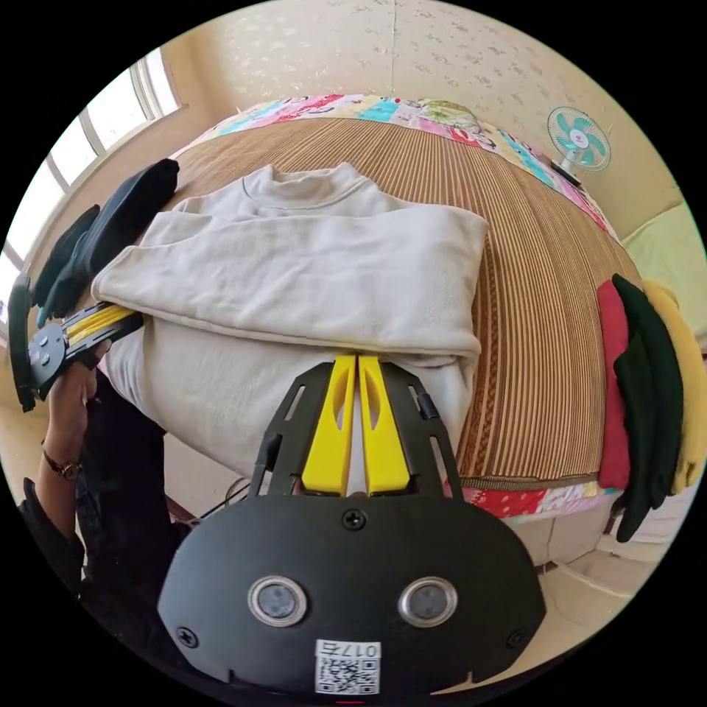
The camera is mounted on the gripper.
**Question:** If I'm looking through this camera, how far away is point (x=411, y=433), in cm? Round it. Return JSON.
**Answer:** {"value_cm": 7}

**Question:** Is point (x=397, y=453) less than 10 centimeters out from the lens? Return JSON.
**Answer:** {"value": true}

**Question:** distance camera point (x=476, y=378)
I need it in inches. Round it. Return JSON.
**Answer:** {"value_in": 7}

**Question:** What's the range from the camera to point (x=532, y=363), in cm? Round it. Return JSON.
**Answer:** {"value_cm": 18}

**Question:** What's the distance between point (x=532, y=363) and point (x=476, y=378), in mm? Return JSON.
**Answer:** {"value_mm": 85}

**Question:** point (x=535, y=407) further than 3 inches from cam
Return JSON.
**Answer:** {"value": true}

